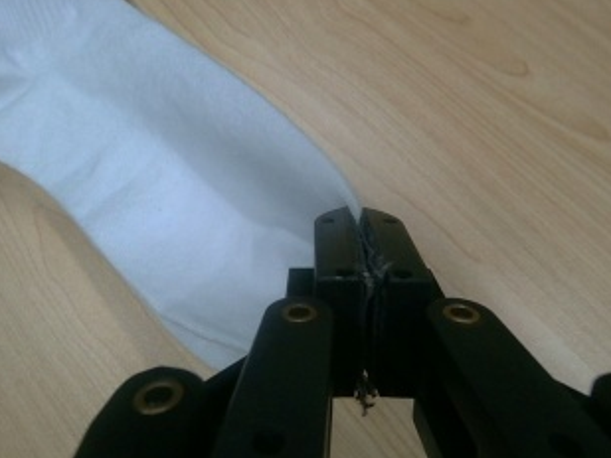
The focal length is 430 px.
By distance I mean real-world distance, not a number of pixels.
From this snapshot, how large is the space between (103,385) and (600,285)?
0.695 ft

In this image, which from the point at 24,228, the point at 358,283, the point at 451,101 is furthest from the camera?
the point at 451,101

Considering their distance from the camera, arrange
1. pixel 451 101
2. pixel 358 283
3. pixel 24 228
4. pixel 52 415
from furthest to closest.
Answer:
pixel 451 101, pixel 24 228, pixel 52 415, pixel 358 283

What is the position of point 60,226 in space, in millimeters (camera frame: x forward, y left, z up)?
(189, 107, 1)

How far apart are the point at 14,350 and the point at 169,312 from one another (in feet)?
0.20

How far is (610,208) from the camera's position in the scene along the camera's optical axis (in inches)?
7.70

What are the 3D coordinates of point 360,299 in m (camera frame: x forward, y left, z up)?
(0.080, -0.010, -0.013)

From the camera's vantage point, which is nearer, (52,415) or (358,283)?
(358,283)

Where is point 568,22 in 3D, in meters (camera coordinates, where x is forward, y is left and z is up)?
(0.227, -0.142, 0.111)

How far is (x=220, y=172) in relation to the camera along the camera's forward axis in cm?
18.8

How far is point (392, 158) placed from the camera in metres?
0.20

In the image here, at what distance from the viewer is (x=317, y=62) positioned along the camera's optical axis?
0.22 m

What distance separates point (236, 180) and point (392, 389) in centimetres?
12.6

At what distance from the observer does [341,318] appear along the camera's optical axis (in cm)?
8.0

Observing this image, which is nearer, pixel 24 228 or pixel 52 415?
pixel 52 415

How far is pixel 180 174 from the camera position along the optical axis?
0.630 ft

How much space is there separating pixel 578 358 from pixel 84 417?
199mm

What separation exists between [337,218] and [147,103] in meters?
0.13

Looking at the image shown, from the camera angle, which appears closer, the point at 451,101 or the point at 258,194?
the point at 258,194

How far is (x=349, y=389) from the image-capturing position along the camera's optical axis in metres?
0.08

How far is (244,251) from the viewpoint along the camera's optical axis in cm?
18.3

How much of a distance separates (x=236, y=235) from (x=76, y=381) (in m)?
0.09

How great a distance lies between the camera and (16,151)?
0.641ft
